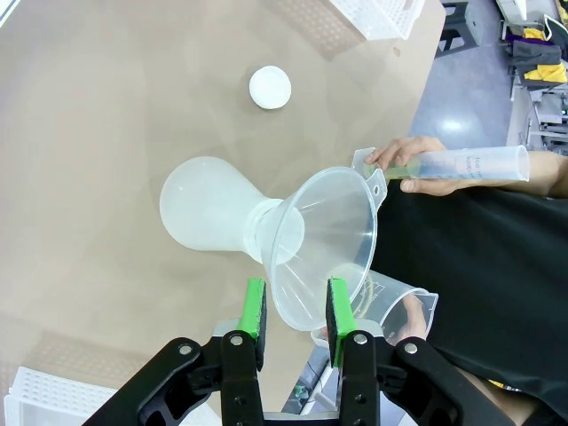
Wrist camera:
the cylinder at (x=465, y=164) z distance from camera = 14 inches
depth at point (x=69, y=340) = 11 inches
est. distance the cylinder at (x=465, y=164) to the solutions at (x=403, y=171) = 4 inches
